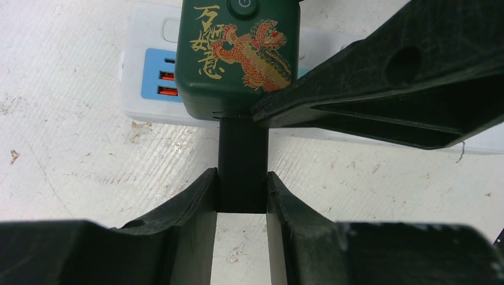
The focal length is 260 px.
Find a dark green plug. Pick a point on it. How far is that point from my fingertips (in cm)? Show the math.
Where the fingertips would meet: pixel (241, 174), depth ~ 14.9 cm
Dark green plug: pixel (238, 47), depth ~ 11.4 cm
Forward = object depth - fingertip depth = 11.4 - 14.9 = -3.5 cm
Right of the fingertips ~ 0.0 cm
Down from the fingertips ~ -6.1 cm
Distance = sqrt(forward**2 + right**2 + down**2) = sqrt((-3.5)**2 + 0.0**2 + (-6.1)**2) = 7.0 cm
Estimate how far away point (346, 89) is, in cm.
7.0
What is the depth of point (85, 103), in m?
0.20
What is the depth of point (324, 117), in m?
0.11
